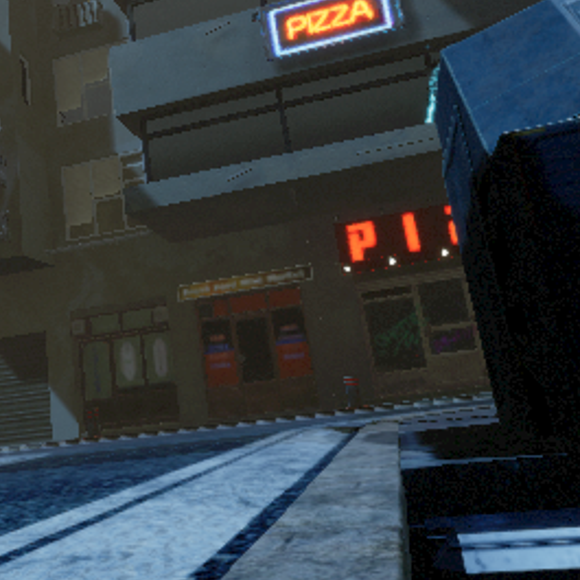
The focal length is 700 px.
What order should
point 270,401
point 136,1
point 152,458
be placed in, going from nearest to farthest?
point 152,458 < point 136,1 < point 270,401

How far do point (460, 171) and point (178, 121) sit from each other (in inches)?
399

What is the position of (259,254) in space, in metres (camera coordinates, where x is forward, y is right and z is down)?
(15.46, -0.76, -0.81)

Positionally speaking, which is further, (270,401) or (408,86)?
(270,401)

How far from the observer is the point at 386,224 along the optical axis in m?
14.9

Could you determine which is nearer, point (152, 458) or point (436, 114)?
point (436, 114)

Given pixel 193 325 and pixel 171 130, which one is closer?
pixel 171 130

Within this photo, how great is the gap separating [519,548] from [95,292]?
14575 mm

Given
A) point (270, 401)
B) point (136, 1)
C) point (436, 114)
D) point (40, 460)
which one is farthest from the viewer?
point (270, 401)

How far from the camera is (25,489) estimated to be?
139 inches

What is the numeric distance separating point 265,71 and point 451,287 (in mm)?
5927

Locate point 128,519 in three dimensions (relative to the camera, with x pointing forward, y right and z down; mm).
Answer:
(2061, -484, 664)

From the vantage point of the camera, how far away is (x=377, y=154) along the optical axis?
1232 centimetres

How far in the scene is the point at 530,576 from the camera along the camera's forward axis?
2.22 m

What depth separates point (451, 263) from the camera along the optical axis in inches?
591

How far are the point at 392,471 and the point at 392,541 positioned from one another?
1.16m

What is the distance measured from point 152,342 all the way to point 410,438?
40.2ft

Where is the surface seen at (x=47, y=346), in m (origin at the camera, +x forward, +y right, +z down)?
(15.85, -5.73, 1.32)

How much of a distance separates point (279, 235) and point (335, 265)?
4.56 ft

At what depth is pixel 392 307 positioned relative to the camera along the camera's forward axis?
50.4 ft

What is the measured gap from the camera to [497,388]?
4357 millimetres

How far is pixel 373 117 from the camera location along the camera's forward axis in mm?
12778

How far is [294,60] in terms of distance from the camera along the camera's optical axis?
1275 centimetres
